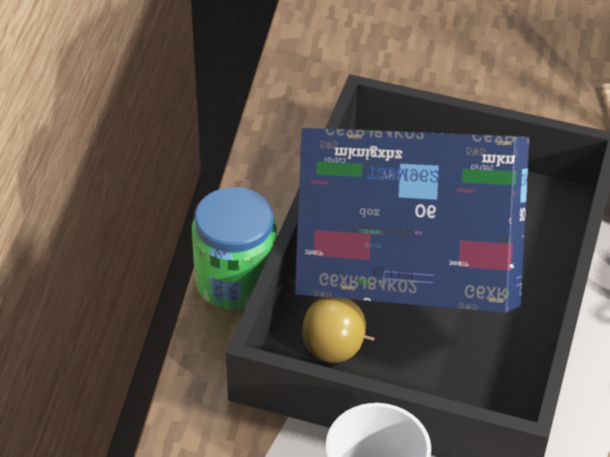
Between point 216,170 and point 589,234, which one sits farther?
point 216,170

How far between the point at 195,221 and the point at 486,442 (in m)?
0.349

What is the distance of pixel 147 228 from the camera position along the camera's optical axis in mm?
2343

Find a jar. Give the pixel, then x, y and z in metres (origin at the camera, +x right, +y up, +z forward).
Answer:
(231, 244), at (-0.070, -0.016, 1.382)

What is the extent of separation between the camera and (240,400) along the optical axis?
54.16 inches

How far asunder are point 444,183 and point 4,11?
51.8 cm

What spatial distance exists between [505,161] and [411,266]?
13.2cm

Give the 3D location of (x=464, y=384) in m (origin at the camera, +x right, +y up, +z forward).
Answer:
(0.154, -0.150, 1.395)

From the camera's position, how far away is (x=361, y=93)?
1.580 meters

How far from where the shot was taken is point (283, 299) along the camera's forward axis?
1459 mm

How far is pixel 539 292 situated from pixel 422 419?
9.38 inches

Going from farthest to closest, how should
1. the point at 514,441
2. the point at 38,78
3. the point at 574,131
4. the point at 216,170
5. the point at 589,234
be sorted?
1. the point at 216,170
2. the point at 38,78
3. the point at 574,131
4. the point at 589,234
5. the point at 514,441

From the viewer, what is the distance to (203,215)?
4.608 feet

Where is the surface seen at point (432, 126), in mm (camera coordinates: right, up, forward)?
(139, 112, 1582)

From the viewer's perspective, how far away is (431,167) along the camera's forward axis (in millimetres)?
1337

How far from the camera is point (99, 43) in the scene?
1.900 m

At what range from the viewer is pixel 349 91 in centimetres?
156.4

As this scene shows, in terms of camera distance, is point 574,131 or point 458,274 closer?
point 458,274
